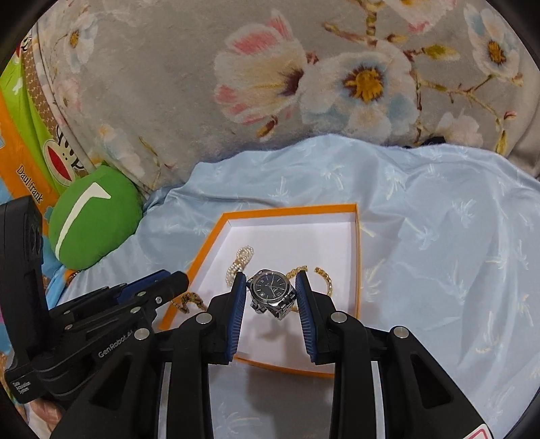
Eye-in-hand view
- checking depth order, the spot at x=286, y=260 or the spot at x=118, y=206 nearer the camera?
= spot at x=286, y=260
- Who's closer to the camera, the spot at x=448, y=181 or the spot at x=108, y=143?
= spot at x=448, y=181
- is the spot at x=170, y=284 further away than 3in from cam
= Yep.
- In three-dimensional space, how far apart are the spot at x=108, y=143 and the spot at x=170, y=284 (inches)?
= 19.9
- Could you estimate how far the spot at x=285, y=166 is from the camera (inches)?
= 13.5
